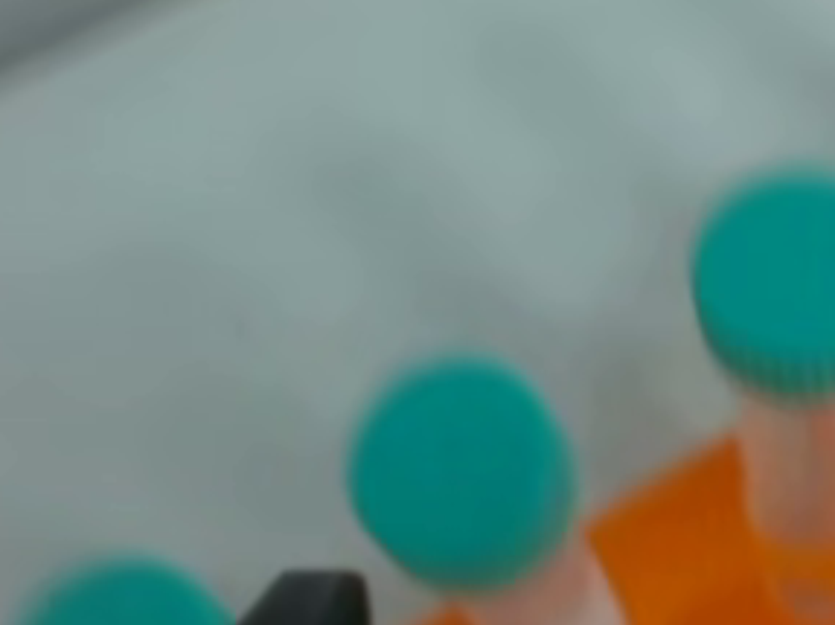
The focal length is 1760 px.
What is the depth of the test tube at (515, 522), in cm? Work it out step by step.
Actual size: about 1.6 cm
Endpoints: (445, 594), (572, 466)
Apparent size = sqrt((572 - 445)^2 + (594 - 466)^2) = 180 px
Distance = focal length * actual size / apparent size = 1760 * 1.6 / 180 = 15.6 cm
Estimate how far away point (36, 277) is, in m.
0.32
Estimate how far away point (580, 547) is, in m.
0.17
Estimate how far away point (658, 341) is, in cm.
29.7
